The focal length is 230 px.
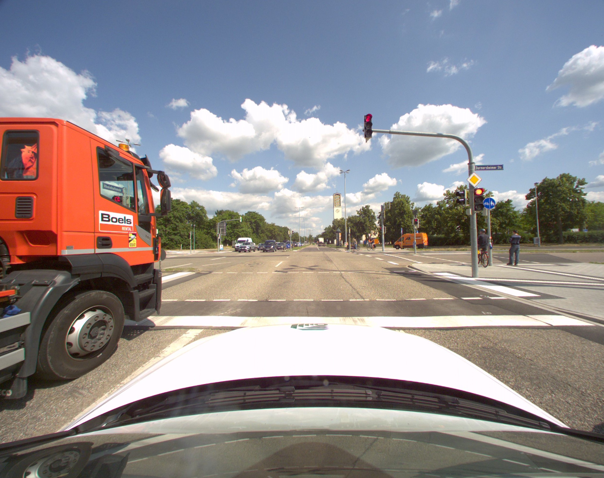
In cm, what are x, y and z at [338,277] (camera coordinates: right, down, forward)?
(126, 154, 884)

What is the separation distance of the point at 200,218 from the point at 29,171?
212 feet

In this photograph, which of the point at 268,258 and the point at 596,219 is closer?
the point at 268,258

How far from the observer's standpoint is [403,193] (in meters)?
56.4

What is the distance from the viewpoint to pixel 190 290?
6958 millimetres

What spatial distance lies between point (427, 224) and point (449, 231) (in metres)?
12.4

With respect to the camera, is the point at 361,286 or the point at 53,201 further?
the point at 361,286

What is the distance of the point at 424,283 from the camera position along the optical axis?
24.4 feet

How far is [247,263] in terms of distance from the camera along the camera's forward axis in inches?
568

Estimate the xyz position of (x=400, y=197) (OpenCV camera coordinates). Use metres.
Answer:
(23.41, -9.77, 56.30)

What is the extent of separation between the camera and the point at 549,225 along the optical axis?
33615 mm

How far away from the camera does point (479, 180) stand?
8.24 meters

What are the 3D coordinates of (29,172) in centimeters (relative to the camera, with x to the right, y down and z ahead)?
(-268, -62, 219)

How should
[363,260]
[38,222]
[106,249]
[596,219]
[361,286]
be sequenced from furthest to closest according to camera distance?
1. [596,219]
2. [363,260]
3. [361,286]
4. [106,249]
5. [38,222]

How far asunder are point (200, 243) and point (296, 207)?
2540cm

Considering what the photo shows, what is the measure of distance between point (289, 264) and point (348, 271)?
4.29 m

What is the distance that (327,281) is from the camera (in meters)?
8.15

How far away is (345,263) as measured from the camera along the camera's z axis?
45.0ft

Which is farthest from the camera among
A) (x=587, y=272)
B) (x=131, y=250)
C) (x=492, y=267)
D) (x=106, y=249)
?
(x=492, y=267)

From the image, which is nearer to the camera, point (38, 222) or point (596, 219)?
point (38, 222)

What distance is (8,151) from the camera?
250 cm

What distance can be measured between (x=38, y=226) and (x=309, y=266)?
35.6 ft

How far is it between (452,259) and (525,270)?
530cm
